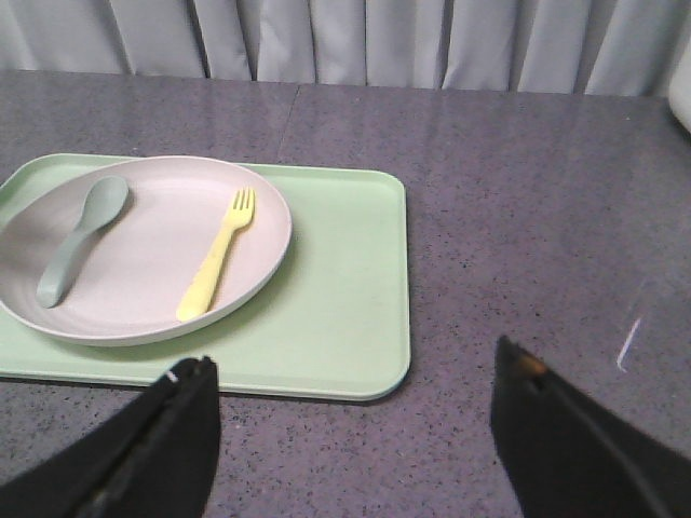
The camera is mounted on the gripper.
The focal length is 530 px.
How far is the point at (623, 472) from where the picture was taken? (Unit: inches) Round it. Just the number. 3
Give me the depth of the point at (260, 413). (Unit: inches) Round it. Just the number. 13
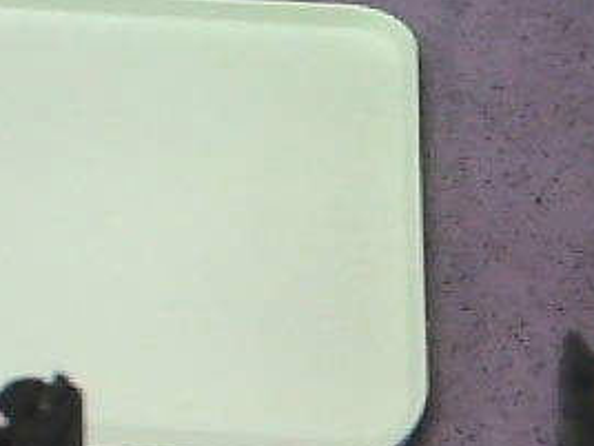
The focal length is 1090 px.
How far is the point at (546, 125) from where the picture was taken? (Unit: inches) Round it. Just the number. 19
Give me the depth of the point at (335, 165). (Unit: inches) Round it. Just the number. 18
